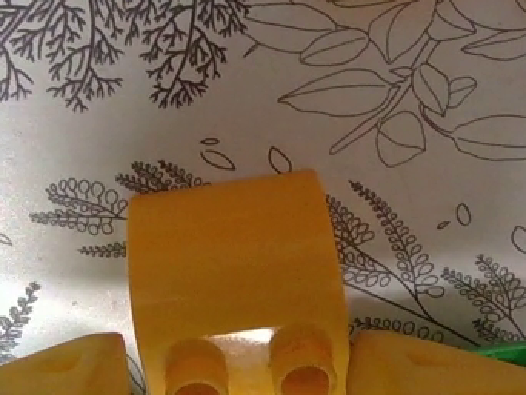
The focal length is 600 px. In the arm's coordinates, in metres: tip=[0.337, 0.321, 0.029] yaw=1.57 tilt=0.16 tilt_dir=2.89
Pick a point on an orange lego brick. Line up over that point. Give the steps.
Orange lego brick: pixel (240, 315)
Spot straight below the gripper: (242, 358)
Offset right in the picture: about -0.001 m
Offset up in the picture: about 0.009 m
Picture right, in the arm's axes = (cos(yaw), sin(yaw)) = (cos(1.57), sin(1.57)) = (0.001, 1.000)
Picture up, in the arm's axes = (-sin(yaw), cos(yaw)) = (-1.000, 0.001)
Move = offset right * picture right + offset up * picture up = -0.001 * (0.001, 1.000) + 0.009 * (-1.000, 0.001) = (-0.009, -0.001) m
Goal = tip + move = (0.337, 0.321) + (-0.009, -0.001) = (0.328, 0.320) m
Length of the move = sqrt((-0.009)^2 + (-0.001)^2) = 0.009 m
Lined up before moving (within 0.02 m)? 0.009 < 0.02, so yes
